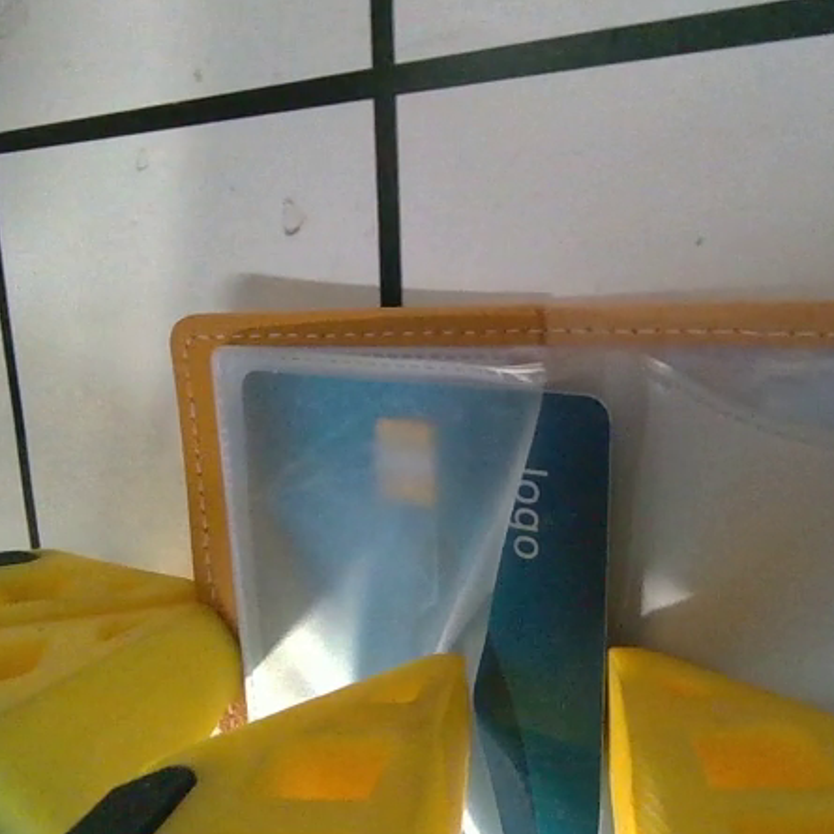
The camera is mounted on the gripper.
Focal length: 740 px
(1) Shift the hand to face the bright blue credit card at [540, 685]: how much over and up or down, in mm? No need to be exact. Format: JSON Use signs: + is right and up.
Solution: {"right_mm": 1, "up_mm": 1}
